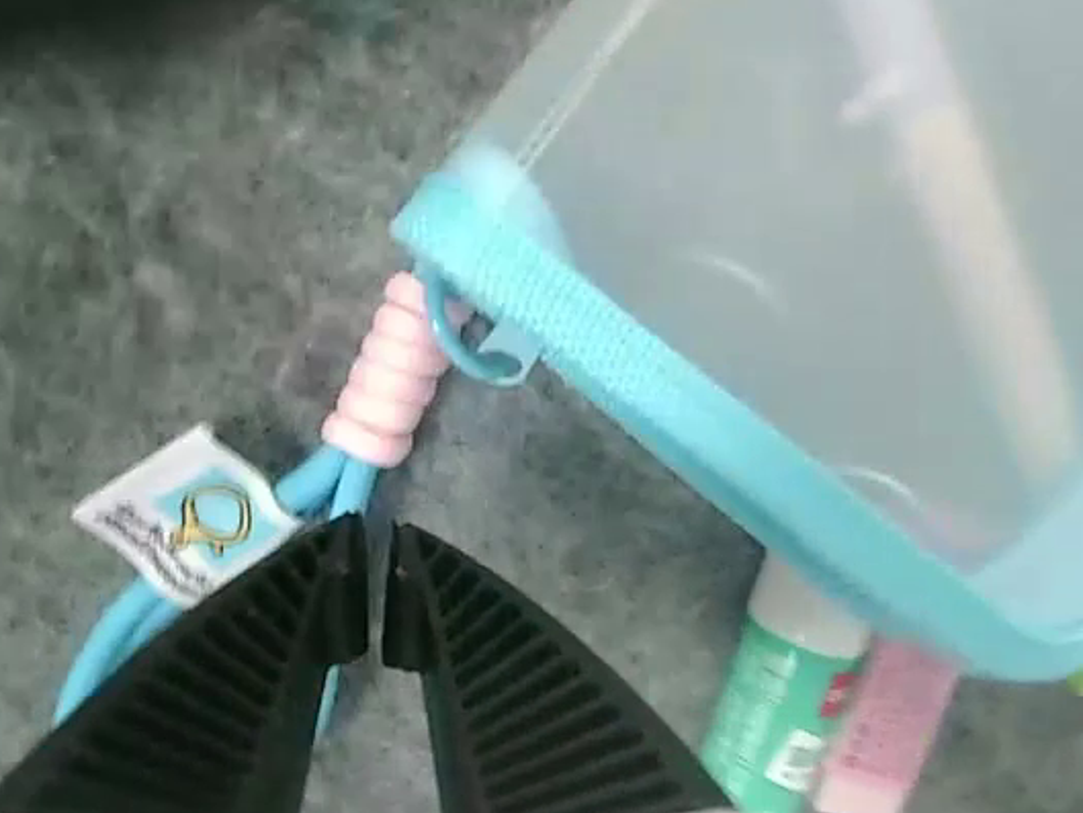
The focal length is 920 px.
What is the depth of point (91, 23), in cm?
15.5
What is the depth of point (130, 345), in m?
0.17
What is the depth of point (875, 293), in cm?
16.4
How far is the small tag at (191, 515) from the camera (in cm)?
17.0
